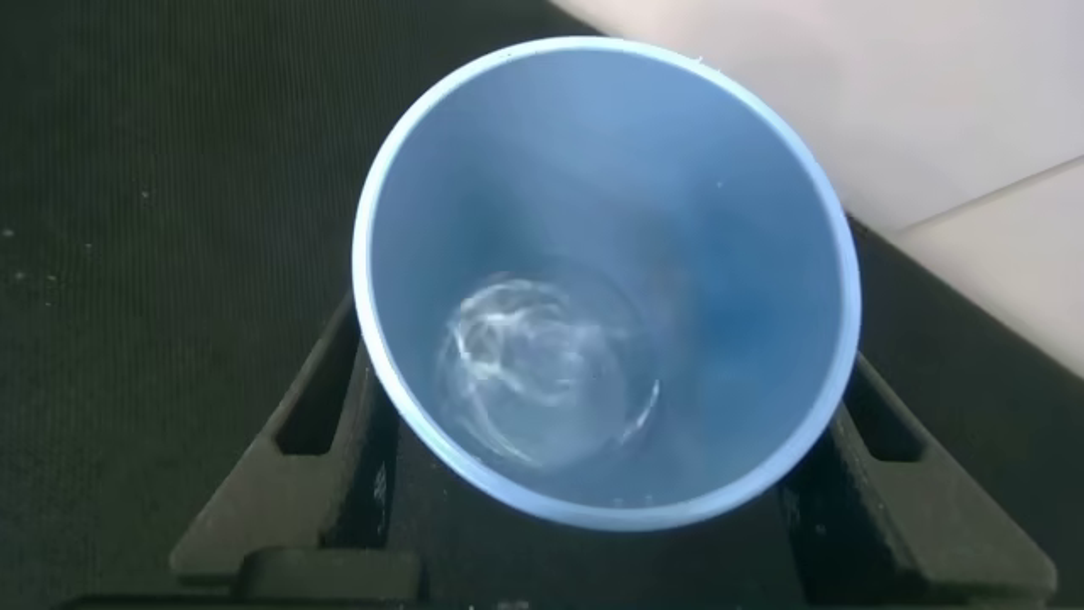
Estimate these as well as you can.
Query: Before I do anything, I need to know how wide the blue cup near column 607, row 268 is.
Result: Maybe 7.1 centimeters.
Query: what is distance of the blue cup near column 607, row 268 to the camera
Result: The blue cup near column 607, row 268 sits about 12.9 centimeters away.
